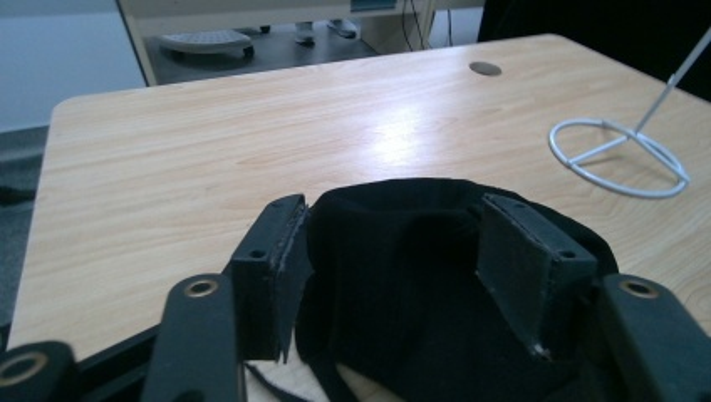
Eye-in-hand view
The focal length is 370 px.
<question>Along the viewing direction, how far away is the hat seen at (403,319)? (Unit: mm) Leave out the unit.</question>
<answer>212</answer>
<question>Estimate how far from the lens the surface at (366,302) is. (Unit: mm) Leave out the unit.</question>
<answer>211</answer>
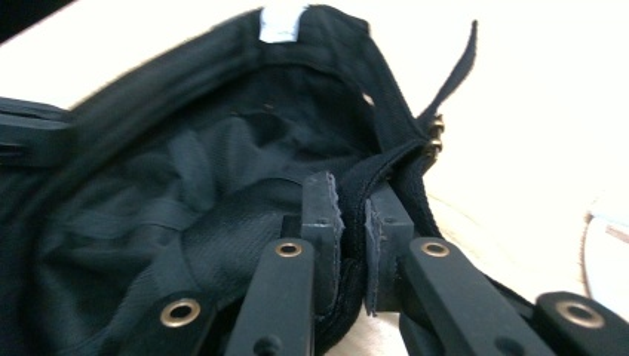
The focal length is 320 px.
<question>Along the viewing direction, how far away is the strap seen at (459,73)? (Unit: mm) Leave out the unit.</question>
<answer>203</answer>
<question>Estimate how far from the lens the surface at (577,341) is. (Unit: mm) Leave out the unit.</question>
<answer>48</answer>
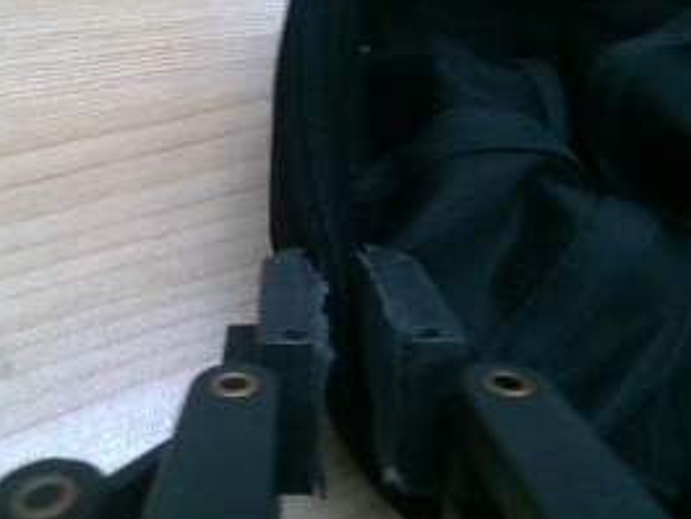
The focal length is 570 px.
<question>Along the viewing direction, how far away is the cap seen at (569,212)? (Unit: mm) Leave out the unit.</question>
<answer>135</answer>
<question>Estimate how far from the lens the surface at (658,311) is. (Unit: mm) Leave out the unit.</question>
<answer>126</answer>
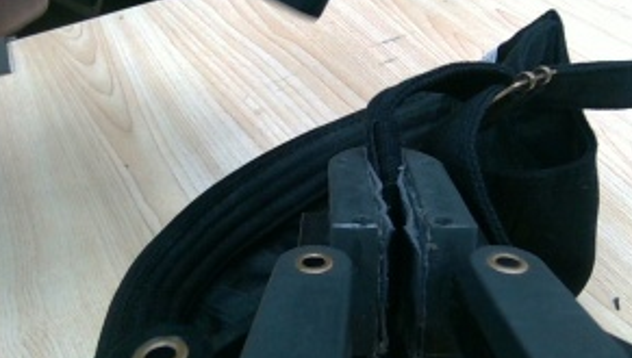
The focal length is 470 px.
<question>Along the viewing direction, how far away is the surface at (14,228)? (Unit: mm) Leave out the unit.</question>
<answer>236</answer>
<question>Estimate how far from the lens the surface at (100,111) is. (Unit: mm) Leave out the unit.</question>
<answer>292</answer>
